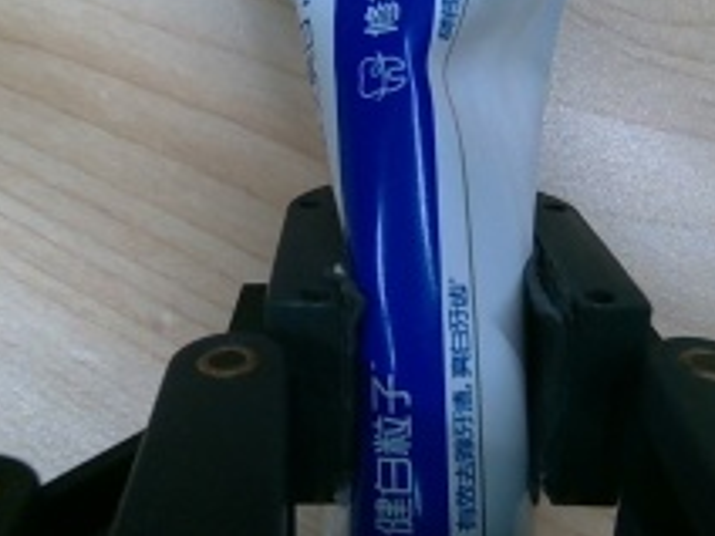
Please report the distance between the lens and the surface at (x=15, y=359). Report lengths in inches. Tell me briefly.
Along the camera's viewing axis, the surface at (x=15, y=359) is 4.6 inches out.
The blue-and-white toothpaste tube @ (x=419, y=156) — depth, in inches? Tell me briefly.
The depth of the blue-and-white toothpaste tube @ (x=419, y=156) is 3.0 inches.
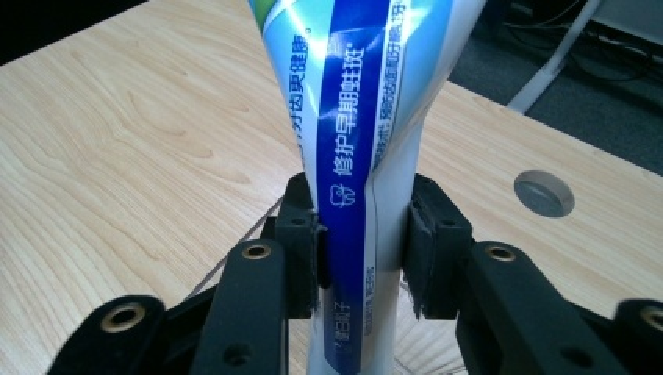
Please report the distance between the lens and the surface at (x=260, y=257). Report lengths in inches. Tell me briefly.
Along the camera's viewing axis, the surface at (x=260, y=257) is 2.8 inches out.
The tube @ (x=368, y=117) — depth, in inches? Tell me briefly.
The depth of the tube @ (x=368, y=117) is 2.8 inches.
